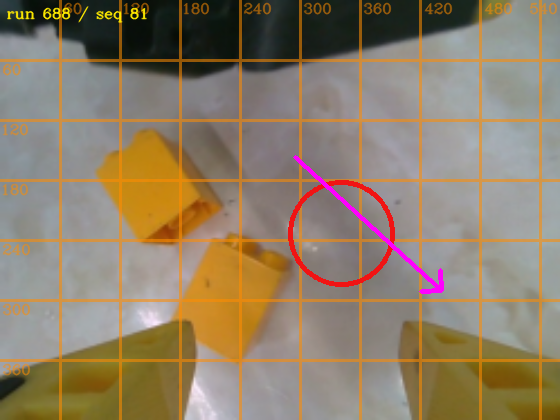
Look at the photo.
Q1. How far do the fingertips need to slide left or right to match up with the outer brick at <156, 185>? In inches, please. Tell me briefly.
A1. Looks like 2.3 in left.

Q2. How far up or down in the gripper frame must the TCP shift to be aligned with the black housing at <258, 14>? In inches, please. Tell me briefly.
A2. 2.9 in up in the wrist view.

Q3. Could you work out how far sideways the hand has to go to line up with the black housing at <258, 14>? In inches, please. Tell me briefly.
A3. 0.2 in left, roughly.

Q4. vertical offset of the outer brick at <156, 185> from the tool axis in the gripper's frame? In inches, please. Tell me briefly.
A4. Shift 0.5 in up to line up.

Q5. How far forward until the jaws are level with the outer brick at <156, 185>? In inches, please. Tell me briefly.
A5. About 2.8 in.

